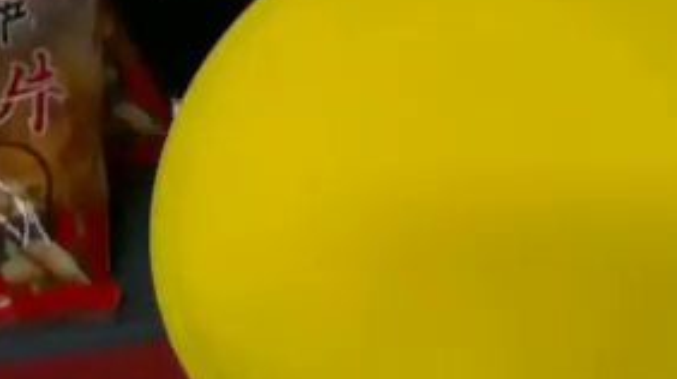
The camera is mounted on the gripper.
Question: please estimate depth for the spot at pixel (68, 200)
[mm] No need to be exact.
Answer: 462 mm from the camera.

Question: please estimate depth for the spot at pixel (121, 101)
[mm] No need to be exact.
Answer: 559 mm from the camera.

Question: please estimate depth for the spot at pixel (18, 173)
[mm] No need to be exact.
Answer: 459 mm from the camera.

